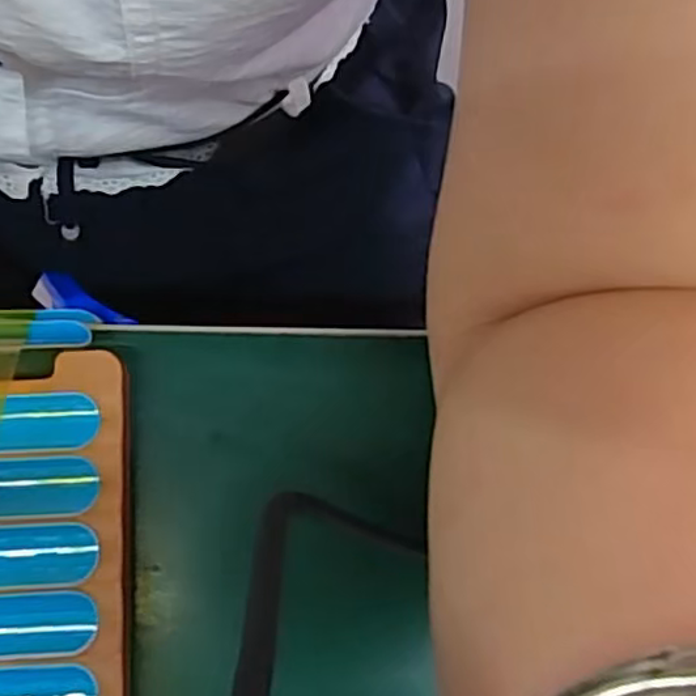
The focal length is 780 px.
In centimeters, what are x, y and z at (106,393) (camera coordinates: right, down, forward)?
(-6.3, 1.1, 20.0)

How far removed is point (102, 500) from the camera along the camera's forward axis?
0.20 m

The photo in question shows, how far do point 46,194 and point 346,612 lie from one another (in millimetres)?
244

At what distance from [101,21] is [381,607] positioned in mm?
209

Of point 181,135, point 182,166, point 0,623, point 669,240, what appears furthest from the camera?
point 182,166

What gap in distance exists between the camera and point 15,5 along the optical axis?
183 mm

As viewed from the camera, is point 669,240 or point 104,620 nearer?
point 669,240

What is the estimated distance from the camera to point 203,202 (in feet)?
1.28

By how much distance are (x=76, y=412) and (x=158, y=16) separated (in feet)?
0.34

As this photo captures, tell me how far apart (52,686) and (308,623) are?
123 mm

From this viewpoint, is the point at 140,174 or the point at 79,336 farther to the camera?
the point at 140,174

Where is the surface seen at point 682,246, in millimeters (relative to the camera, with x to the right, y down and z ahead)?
(58, -19, 145)

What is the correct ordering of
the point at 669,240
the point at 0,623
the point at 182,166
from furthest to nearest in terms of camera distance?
the point at 182,166 > the point at 0,623 > the point at 669,240

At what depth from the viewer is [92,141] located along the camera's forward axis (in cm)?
30.0

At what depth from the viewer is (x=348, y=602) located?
29.3cm

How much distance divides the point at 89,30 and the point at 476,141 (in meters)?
0.11

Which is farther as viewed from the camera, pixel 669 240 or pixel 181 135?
pixel 181 135

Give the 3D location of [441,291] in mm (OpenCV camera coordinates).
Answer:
(22, -15, 194)

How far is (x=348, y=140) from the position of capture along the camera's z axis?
40.5 cm

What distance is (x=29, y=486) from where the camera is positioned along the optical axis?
0.644ft

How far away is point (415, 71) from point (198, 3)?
271mm

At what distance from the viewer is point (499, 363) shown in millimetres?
163

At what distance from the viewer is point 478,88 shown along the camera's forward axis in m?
0.17
